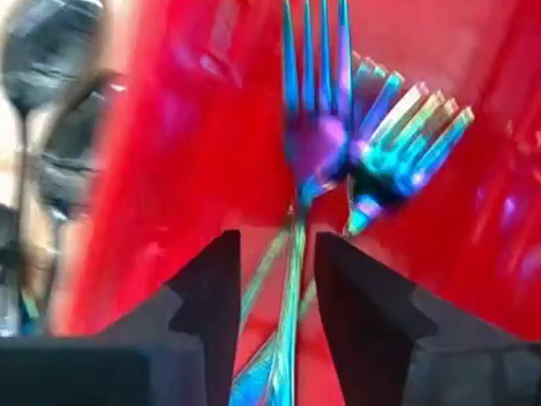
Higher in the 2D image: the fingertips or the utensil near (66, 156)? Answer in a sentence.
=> In the 2D image, the utensil near (66, 156) appears higher than the fingertips.
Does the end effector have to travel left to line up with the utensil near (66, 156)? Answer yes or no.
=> Yes.
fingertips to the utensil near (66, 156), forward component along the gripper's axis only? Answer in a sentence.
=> Looking down the gripper's axis, the fingertips are behind the utensil near (66, 156) by 0.100 m.
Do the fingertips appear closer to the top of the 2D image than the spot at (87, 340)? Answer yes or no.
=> Yes.
